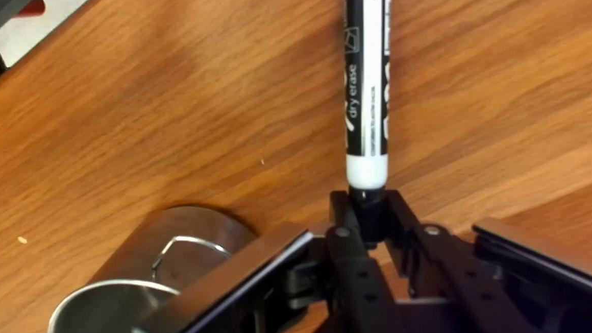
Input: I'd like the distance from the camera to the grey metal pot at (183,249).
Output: About 18.1 centimetres
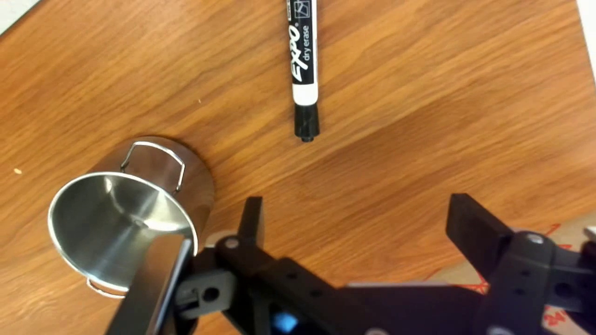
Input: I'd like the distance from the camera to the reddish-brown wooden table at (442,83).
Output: About 24.3 centimetres
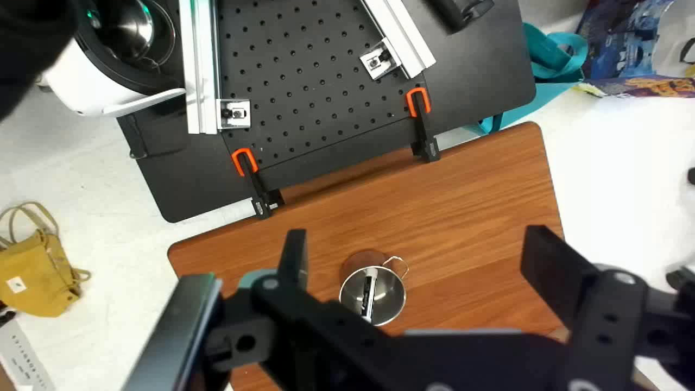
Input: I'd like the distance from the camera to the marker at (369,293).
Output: About 60.8 centimetres
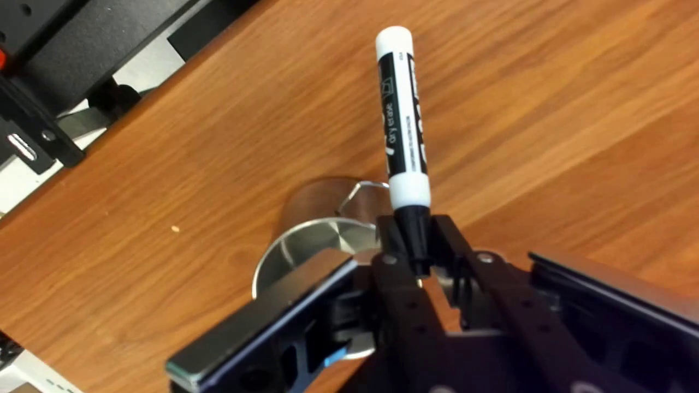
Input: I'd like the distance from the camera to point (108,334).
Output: About 33.6 centimetres
